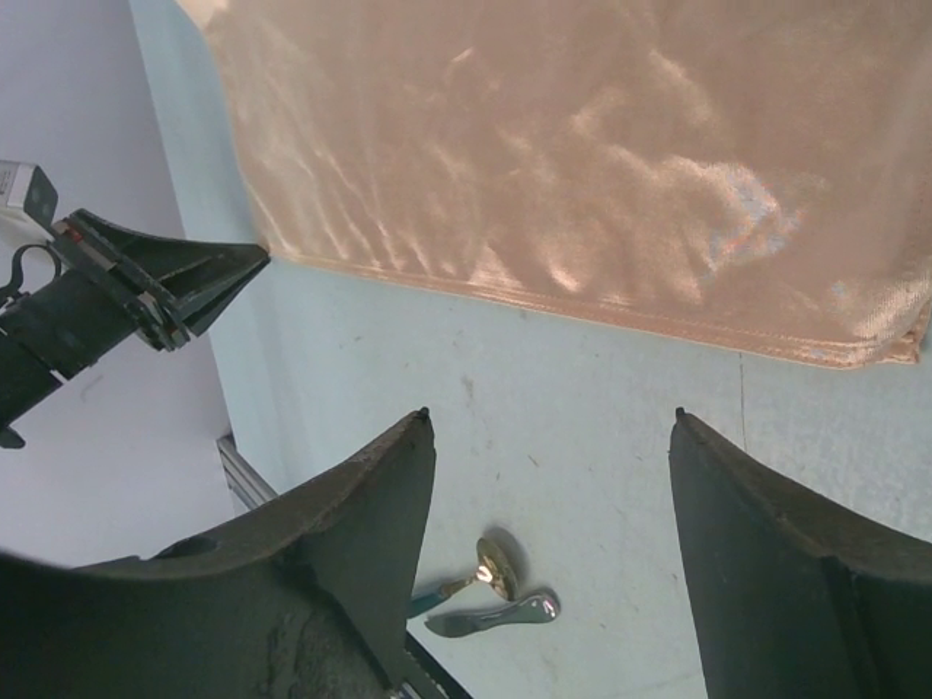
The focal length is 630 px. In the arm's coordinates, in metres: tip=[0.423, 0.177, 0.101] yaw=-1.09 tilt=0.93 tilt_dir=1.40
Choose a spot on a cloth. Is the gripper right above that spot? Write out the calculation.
Cloth: pixel (661, 166)
Going straight down, the gripper lands at: (746, 333)
Gap right in the picture ≈ -0.037 m
Gap up in the picture ≈ 0.050 m
Picture right, in the arm's axes = (cos(yaw), sin(yaw)) = (cos(-1.09), sin(-1.09)) = (0.462, -0.887)
Picture up, in the arm's axes = (-sin(yaw), cos(yaw)) = (0.887, 0.462)
Move = gap right × picture right + gap up × picture up = -0.037 × (0.462, -0.887) + 0.050 × (0.887, 0.462) = (0.027, 0.056) m
Target = tip + move = (0.423, 0.177) + (0.027, 0.056) = (0.450, 0.233) m
Distance to move = √(0.027² + 0.056²) = 0.062 m
Lined up (within 0.02 m)? 0.062 ≥ 0.02, so no
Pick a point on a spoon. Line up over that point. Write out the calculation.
Spoon: pixel (536, 610)
Going straight down, the gripper lands at: (746, 333)
Gap right in the picture ≈ -0.107 m
Gap up in the picture ≈ -0.194 m
Picture right, in the arm's axes = (cos(yaw), sin(yaw)) = (cos(-1.09), sin(-1.09)) = (0.462, -0.887)
Picture up, in the arm's axes = (-sin(yaw), cos(yaw)) = (0.887, 0.462)
Move = gap right × picture right + gap up × picture up = -0.107 × (0.462, -0.887) + (-0.194) × (0.887, 0.462) = (-0.222, 0.005) m
Target = tip + move = (0.423, 0.177) + (-0.222, 0.005) = (0.201, 0.182) m
Distance to move = √((-0.222)² + 0.005²) = 0.222 m
Already lined up (within 0.02 m)? 0.222 ≥ 0.02, so no
